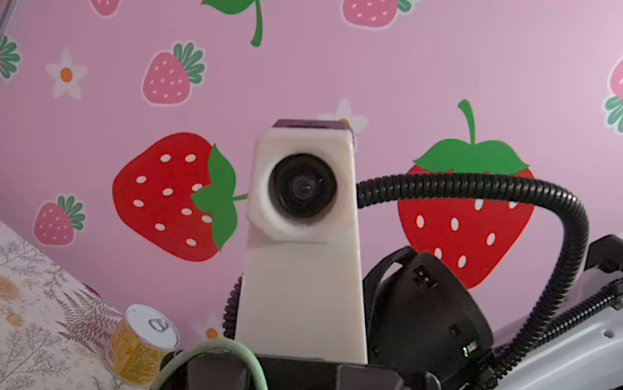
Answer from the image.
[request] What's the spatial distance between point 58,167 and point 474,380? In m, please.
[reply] Estimated: 0.687 meters.
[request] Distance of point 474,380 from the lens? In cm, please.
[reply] About 28.3 centimeters.
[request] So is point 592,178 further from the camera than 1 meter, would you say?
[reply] No.
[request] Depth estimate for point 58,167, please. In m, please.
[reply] The camera is 0.773 meters from point 58,167.
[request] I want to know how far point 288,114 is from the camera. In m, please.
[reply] Looks like 0.729 meters.
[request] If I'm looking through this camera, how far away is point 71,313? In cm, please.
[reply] I'd say 64.5 centimeters.
